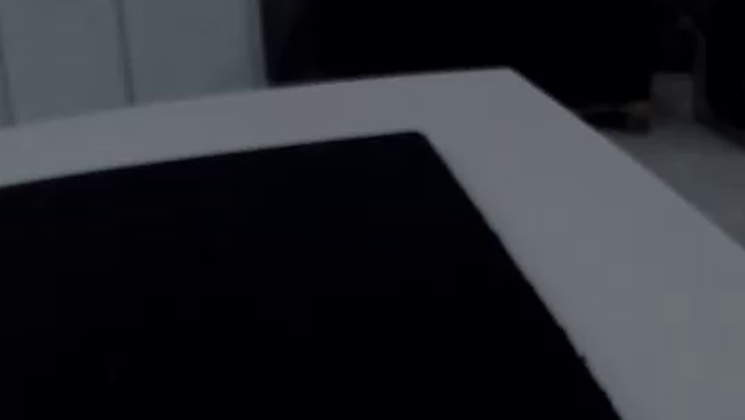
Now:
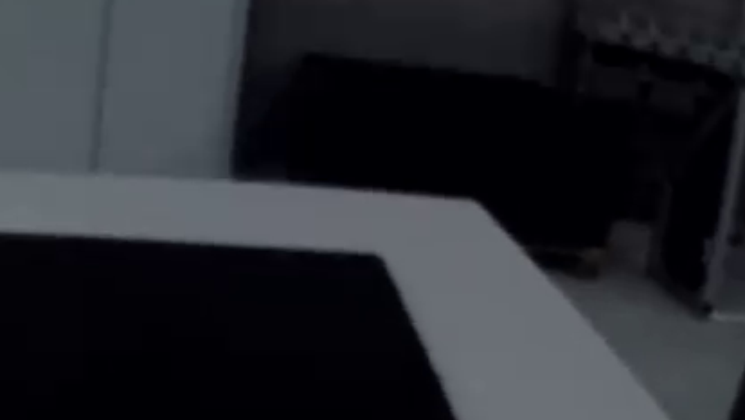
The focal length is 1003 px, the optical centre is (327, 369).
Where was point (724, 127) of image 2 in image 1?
out of view
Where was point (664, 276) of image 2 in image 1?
[712, 121]
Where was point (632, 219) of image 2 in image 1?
[670, 69]
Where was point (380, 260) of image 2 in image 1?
[423, 137]
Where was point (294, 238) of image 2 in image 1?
[333, 131]
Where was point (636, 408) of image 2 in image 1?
[699, 241]
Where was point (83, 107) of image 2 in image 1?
[109, 52]
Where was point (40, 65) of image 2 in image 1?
[58, 21]
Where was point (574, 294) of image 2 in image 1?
[628, 151]
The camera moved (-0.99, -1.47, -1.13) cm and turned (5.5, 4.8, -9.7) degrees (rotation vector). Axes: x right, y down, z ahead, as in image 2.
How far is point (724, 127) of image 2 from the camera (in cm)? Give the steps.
In image 1: out of view, so can't triangulate
Depth ≈ 302.3 cm
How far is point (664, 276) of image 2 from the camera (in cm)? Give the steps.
In image 1: (712, 121)
Lens distortion: too large to triangulate
Depth ≈ 336.8 cm
